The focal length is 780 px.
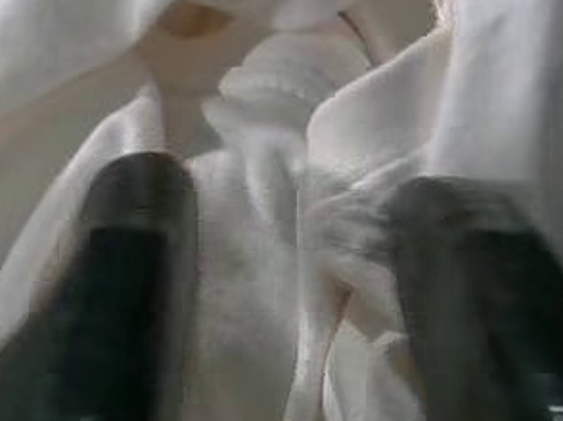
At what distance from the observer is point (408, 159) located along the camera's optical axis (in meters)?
0.117

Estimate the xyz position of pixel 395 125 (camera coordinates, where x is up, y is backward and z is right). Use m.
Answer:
(0.013, -0.119, 0.017)

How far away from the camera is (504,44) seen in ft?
0.378

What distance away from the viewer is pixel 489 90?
114mm

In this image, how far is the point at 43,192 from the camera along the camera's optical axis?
0.454ft

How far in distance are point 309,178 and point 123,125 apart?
35 millimetres

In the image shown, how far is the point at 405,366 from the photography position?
111 mm

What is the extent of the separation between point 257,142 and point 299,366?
0.125ft

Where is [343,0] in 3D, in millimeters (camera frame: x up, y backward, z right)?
(40, -145, 11)

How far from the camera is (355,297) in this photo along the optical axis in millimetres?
122

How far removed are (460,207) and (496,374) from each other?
3.2 cm

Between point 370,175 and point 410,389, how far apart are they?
3.2cm

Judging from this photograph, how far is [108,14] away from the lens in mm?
134

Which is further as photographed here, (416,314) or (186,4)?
(186,4)

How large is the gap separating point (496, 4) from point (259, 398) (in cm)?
7.2

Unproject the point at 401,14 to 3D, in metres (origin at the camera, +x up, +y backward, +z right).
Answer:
(0.039, -0.150, 0.023)

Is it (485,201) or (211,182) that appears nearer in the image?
(485,201)

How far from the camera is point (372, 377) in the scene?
11.5cm

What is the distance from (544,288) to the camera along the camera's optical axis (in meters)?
0.074

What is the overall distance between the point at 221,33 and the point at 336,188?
44 millimetres
